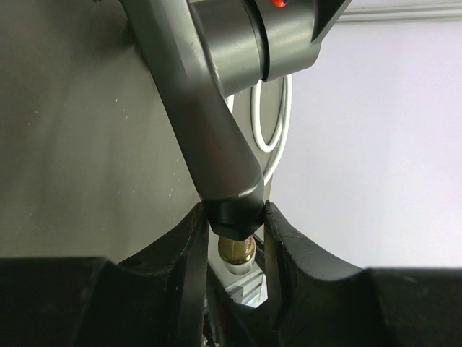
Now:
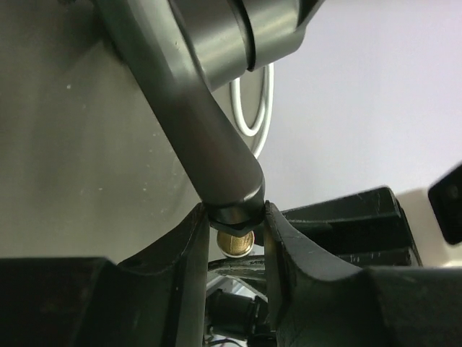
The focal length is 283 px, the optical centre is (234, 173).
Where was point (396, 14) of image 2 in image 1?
[414, 43]
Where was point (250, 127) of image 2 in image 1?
[267, 143]
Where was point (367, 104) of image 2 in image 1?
[382, 127]
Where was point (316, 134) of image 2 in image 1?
[330, 153]
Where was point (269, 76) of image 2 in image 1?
[287, 94]
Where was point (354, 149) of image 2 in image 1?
[367, 170]
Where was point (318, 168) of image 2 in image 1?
[331, 186]
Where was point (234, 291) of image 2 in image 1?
[241, 301]
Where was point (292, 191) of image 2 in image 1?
[304, 207]
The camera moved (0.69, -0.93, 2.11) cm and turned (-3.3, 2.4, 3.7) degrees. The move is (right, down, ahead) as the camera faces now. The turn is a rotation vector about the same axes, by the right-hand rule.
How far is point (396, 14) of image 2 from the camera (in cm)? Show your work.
In image 1: (414, 43)
Lens distortion: small
Corrected for the turn = (414, 43) rotated by (3.3, -2.4, -3.7) degrees = (394, 15)
Parallax in x = 394 − 396 = -2 px, too small to triangulate
Depth by eye ≈ 70.3 cm
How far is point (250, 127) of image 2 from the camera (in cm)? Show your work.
In image 1: (267, 143)
Lens distortion: small
Corrected for the turn = (267, 143) rotated by (3.3, -2.4, -3.7) degrees = (253, 125)
Parallax in x = 253 − 250 = 3 px, too small to triangulate
Depth by eye ≈ 59.8 cm
